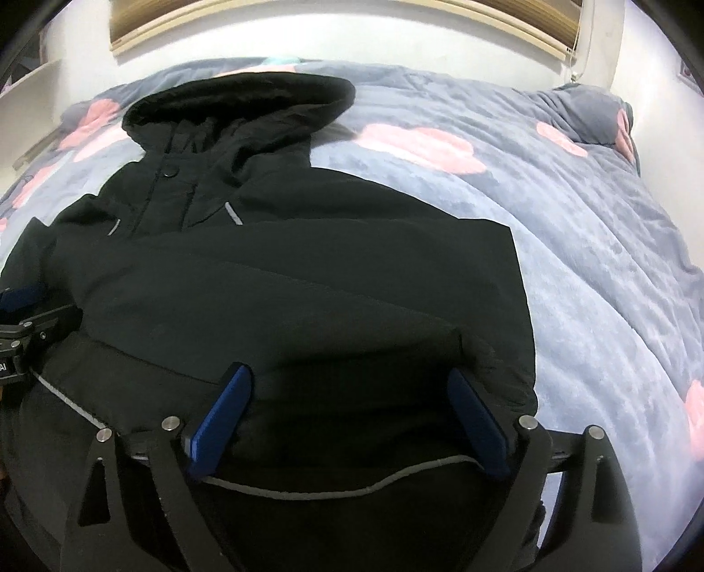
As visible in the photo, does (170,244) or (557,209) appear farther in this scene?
(557,209)

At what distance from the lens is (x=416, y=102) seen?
37.5 centimetres

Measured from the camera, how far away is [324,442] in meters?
0.101

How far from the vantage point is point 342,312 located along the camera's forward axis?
0.120 m

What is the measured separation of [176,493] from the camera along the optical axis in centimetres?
4.2

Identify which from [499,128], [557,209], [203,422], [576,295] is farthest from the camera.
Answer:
[499,128]

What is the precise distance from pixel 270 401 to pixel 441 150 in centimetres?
31.0

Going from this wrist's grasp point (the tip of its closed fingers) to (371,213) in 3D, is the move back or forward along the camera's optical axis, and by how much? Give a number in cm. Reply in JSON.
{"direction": "forward", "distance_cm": 4.0}

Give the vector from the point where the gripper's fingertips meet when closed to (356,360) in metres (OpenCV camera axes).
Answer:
(0.001, -0.009, -0.017)

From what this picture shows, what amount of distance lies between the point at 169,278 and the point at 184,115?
240mm

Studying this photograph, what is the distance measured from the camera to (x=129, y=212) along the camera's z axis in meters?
0.163

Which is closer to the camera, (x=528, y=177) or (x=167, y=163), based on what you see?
(x=167, y=163)

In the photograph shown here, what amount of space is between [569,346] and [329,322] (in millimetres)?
164

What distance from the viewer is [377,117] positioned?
1.078 feet

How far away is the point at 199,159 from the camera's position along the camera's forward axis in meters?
0.189

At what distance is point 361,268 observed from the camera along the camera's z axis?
0.138 metres

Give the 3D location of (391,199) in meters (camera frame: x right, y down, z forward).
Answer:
(0.027, -0.062, 0.171)

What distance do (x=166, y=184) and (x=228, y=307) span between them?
14.0cm

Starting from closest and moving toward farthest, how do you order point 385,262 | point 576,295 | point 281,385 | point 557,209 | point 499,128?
point 281,385 → point 385,262 → point 576,295 → point 557,209 → point 499,128

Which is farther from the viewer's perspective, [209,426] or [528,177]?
[528,177]

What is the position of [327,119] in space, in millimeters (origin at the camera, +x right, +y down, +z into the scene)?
(-22, -170, 226)

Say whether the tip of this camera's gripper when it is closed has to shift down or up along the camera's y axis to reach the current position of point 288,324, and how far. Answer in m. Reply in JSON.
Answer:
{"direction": "up", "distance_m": 0.023}

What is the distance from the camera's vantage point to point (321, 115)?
0.219 m

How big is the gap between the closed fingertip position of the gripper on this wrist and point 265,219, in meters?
0.107

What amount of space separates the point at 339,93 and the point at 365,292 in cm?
21.6

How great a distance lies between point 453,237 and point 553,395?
11.7cm

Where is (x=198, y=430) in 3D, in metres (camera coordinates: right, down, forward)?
(-0.045, 0.041, 0.065)
